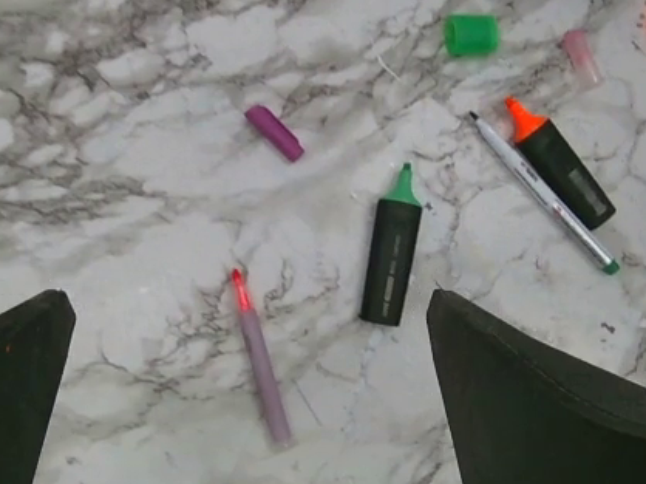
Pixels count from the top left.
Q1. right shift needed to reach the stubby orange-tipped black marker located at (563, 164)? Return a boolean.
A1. True

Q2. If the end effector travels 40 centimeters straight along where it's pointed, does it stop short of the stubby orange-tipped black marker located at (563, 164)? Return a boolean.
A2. False

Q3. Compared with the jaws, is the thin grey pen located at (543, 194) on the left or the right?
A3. Right

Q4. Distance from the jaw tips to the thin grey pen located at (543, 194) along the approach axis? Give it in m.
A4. Around 0.179 meters

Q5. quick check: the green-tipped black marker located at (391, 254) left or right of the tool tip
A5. Right

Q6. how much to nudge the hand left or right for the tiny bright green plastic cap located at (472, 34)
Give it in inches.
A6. 5.2 inches right

